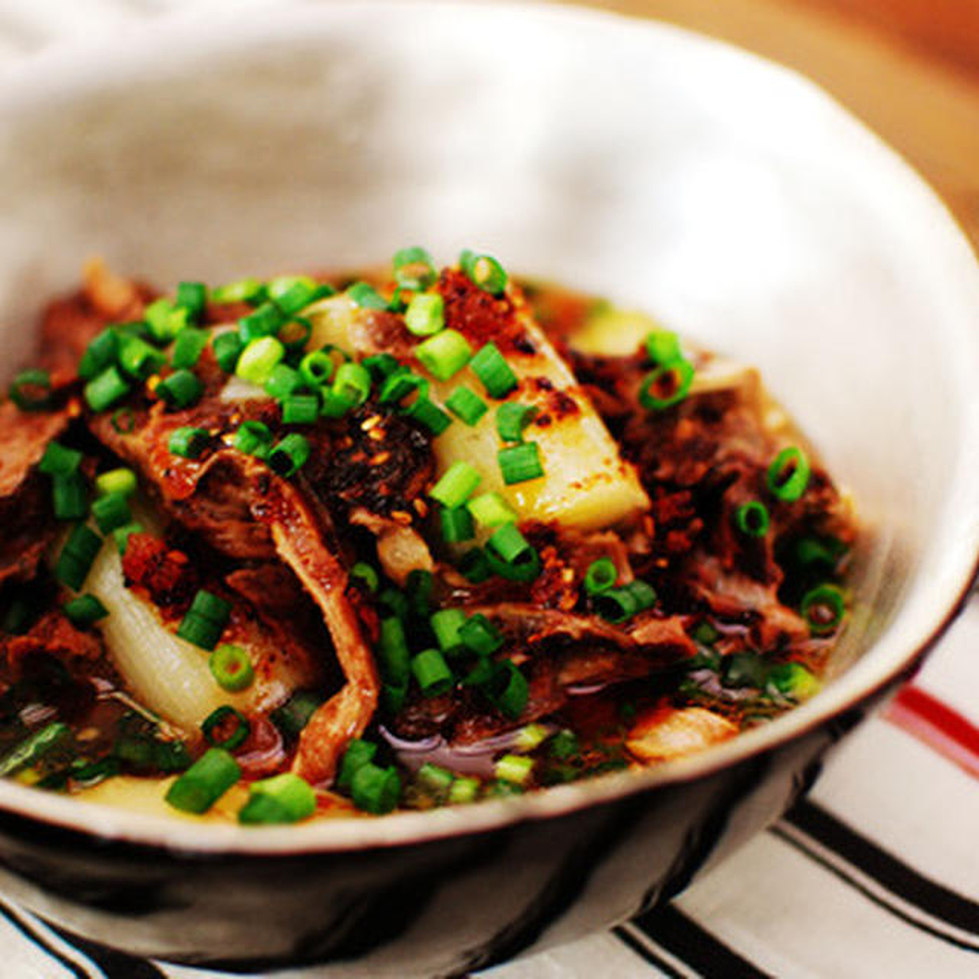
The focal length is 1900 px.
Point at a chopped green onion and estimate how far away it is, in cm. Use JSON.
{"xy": [204, 782], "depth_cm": 25.6}
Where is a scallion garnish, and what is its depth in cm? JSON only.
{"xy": [279, 800], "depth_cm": 23.8}
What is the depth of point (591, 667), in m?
0.289
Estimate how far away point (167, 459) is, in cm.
28.7
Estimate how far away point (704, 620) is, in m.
0.306
